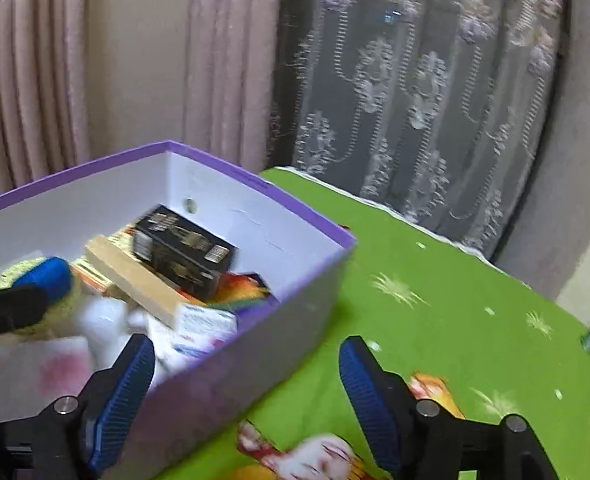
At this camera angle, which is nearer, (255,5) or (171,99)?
(255,5)

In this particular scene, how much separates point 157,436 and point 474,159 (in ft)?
2.864

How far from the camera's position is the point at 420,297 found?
1.167 ft

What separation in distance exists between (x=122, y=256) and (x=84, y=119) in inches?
23.87

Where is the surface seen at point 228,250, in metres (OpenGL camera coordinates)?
(-0.053, -0.009, -0.265)

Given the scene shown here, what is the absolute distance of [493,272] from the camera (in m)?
0.434

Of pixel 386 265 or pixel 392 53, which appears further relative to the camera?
pixel 392 53

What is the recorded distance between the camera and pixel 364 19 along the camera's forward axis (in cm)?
71.8

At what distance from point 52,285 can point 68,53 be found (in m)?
0.639

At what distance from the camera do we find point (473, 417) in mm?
232

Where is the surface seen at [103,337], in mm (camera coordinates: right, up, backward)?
(-141, -73, -211)

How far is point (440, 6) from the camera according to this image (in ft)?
2.006

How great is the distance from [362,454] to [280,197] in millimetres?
210

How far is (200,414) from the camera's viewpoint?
158mm

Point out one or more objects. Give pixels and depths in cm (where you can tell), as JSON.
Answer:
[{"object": "white medicine box", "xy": [205, 326], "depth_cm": 21.7}, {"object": "round green sponge", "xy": [20, 269]}, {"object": "purple-rimmed white box", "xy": [249, 180], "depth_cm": 29.4}, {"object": "black carton", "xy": [184, 250], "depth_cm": 24.8}, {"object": "wooden block", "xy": [133, 277], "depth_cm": 23.3}, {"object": "green patterned tablecloth", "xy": [466, 366], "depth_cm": 28.0}]

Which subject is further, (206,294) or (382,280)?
(382,280)

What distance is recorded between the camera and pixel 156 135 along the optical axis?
864 mm

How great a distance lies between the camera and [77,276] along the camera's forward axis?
220 mm
